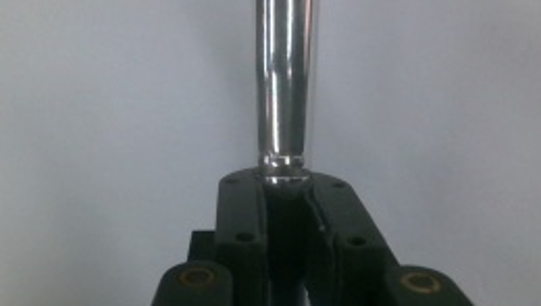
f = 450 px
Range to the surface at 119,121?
16.6 centimetres.

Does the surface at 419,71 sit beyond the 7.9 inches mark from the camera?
No.

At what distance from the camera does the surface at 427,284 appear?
7.1 centimetres.

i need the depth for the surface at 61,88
17.3 centimetres.

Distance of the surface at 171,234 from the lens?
15.2 centimetres.

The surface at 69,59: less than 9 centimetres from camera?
No.

